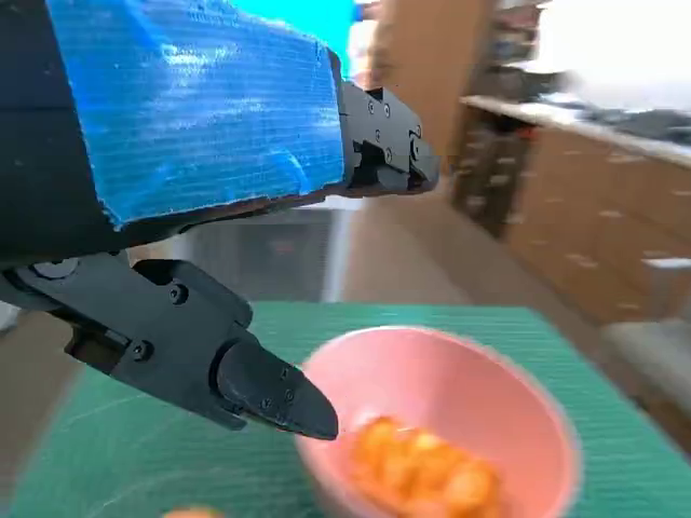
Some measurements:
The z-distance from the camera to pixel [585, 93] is 92 inches.
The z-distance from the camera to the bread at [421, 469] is 12 inches.
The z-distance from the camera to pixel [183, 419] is 15 inches.
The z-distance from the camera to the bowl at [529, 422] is 13 inches.
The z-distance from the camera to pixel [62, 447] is 13 inches.
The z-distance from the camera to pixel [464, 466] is 12 inches.
